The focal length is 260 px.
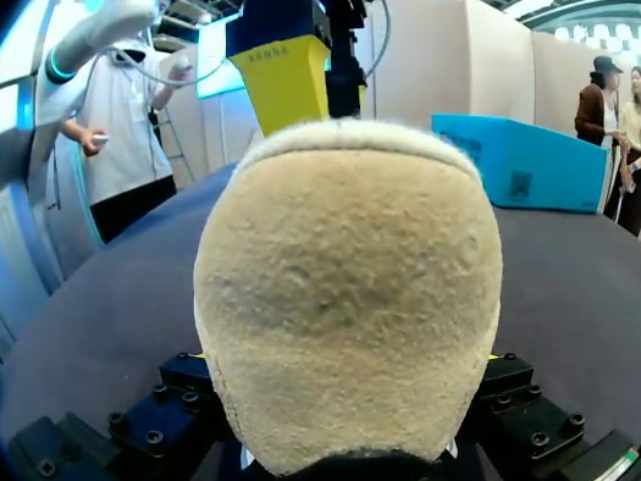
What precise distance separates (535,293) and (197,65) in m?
2.286

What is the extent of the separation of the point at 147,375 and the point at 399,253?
0.174 metres

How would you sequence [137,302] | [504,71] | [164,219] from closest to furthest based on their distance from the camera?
[137,302], [164,219], [504,71]

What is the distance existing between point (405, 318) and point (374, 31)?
205.4cm

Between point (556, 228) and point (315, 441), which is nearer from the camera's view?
point (315, 441)

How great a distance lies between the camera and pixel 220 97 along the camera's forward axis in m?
1.644

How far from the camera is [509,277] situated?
0.588 ft

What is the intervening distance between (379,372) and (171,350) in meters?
0.159

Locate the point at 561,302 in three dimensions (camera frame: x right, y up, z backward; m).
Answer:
(0.196, -0.050, -0.138)

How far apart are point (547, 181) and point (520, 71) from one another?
1.867 m

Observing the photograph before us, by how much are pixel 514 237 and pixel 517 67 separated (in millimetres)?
2007

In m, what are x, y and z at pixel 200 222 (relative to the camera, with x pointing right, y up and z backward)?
(-0.179, 0.027, -0.354)

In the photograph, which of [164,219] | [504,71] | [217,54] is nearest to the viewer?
[164,219]

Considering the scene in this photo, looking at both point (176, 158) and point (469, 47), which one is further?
point (176, 158)

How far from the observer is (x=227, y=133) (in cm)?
178.1

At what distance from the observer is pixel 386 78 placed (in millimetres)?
1537

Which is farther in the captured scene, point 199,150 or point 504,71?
point 199,150

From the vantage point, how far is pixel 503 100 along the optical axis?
1.280m

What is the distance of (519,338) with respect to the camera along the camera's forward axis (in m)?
0.122

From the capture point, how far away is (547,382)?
0.284ft

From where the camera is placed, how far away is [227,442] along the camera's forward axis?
90 mm

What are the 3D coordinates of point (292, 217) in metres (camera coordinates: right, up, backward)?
(-0.005, 0.004, -0.048)

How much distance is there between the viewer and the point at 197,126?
1774mm
